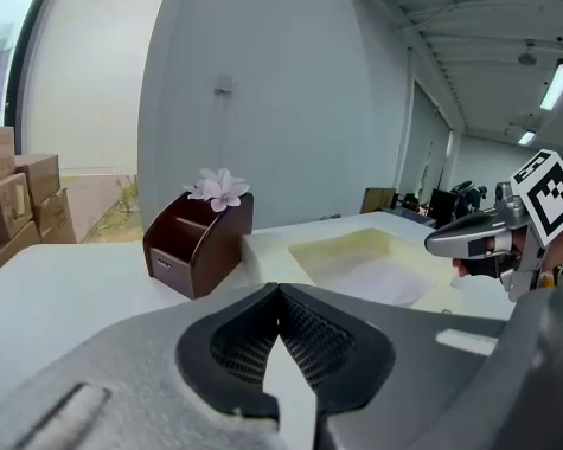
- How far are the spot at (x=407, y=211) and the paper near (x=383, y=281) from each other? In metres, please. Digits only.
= 1.951
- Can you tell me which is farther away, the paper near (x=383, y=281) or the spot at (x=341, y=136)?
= spot at (x=341, y=136)
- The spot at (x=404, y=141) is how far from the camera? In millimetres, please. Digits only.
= 1611
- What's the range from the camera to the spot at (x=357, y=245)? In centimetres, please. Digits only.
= 37.8
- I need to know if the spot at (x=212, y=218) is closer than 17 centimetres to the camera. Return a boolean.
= False
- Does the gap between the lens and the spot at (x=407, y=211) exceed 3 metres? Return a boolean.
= False
